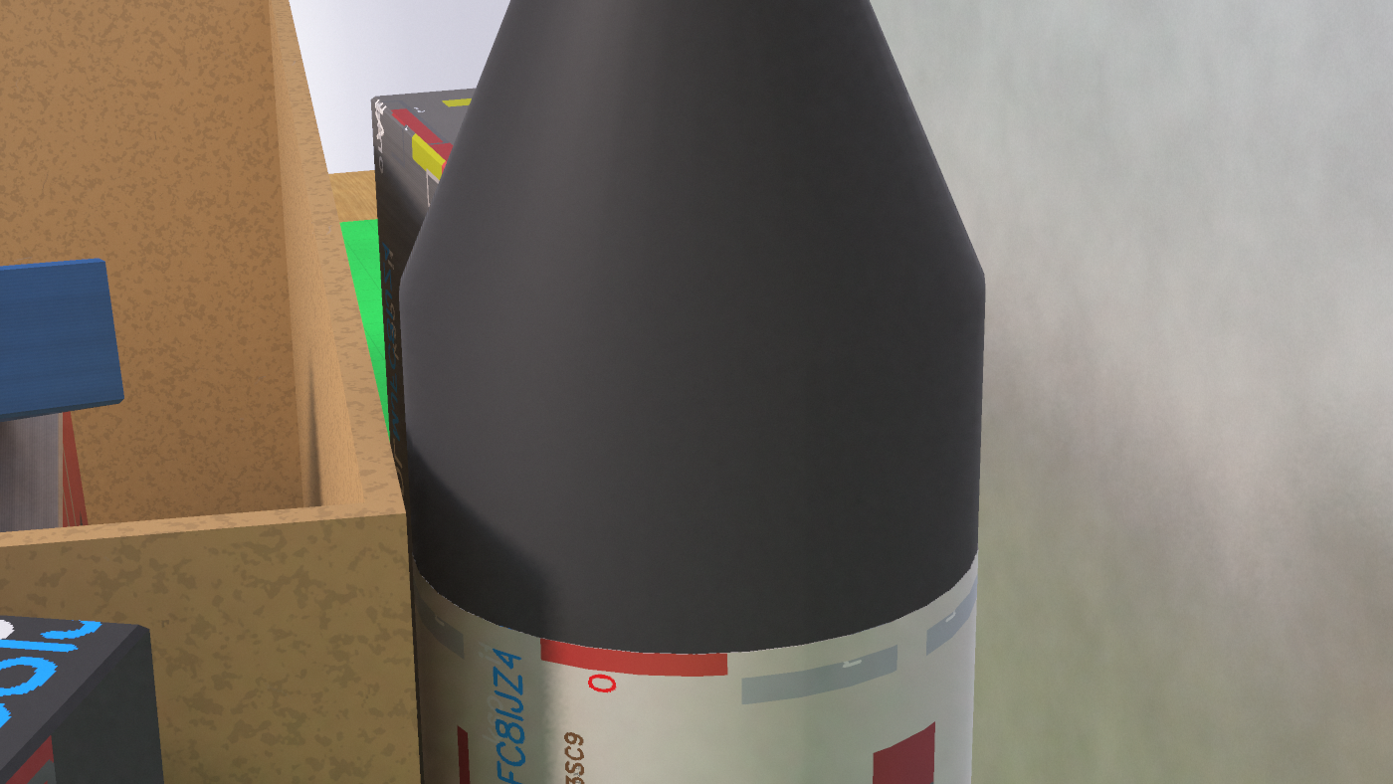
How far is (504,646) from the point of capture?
29.4 cm

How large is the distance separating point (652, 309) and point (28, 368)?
0.643ft

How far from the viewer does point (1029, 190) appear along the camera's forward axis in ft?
2.83

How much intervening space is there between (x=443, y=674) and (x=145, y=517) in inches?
15.65

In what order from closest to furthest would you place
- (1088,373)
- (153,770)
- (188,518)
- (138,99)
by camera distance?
(153,770), (188,518), (138,99), (1088,373)

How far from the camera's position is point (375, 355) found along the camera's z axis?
2.872ft

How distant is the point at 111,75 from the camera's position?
0.64 m

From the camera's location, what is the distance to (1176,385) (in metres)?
0.77

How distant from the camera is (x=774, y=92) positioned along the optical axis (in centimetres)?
27.8

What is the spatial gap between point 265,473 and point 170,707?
41.4 cm

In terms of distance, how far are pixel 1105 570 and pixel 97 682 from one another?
0.64 metres

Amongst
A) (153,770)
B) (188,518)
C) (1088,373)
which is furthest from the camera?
(1088,373)

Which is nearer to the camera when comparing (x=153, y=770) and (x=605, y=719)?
(x=153, y=770)

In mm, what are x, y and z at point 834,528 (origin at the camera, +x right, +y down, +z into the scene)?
(16, 16, 284)

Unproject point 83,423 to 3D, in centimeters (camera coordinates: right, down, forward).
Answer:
(-17.3, 0.9, 67.1)

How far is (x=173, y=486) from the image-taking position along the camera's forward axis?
682 mm

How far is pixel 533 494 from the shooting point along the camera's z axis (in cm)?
28.4

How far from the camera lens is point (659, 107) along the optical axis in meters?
0.28

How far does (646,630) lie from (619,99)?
6.3 centimetres

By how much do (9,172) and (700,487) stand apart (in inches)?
16.43

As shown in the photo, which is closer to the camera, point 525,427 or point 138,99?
point 525,427

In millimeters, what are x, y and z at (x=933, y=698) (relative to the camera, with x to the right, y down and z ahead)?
(30, 39, 304)
